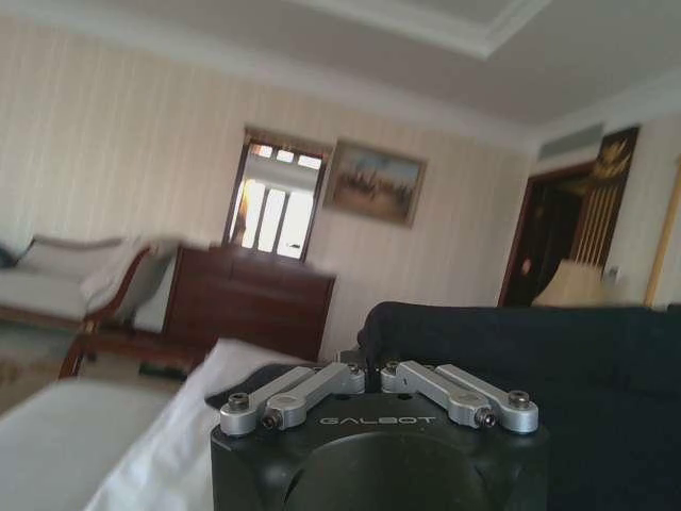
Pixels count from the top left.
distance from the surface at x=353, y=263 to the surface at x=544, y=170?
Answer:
1.79 meters
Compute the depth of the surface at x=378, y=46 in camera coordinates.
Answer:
2.83 meters from the camera.
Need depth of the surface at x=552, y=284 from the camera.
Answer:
Somewhere near 2.51 meters.
